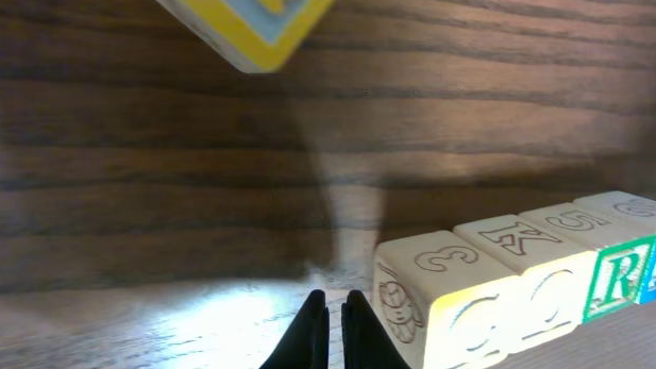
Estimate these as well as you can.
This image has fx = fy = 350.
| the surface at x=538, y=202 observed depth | 132 mm |
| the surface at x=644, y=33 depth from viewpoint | 126 mm |
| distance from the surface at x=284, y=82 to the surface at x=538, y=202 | 108 mm |
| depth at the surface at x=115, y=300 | 86 mm |
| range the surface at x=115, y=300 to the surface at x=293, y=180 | 54 mm |
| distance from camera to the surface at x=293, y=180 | 94 mm |
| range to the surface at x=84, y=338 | 86 mm |
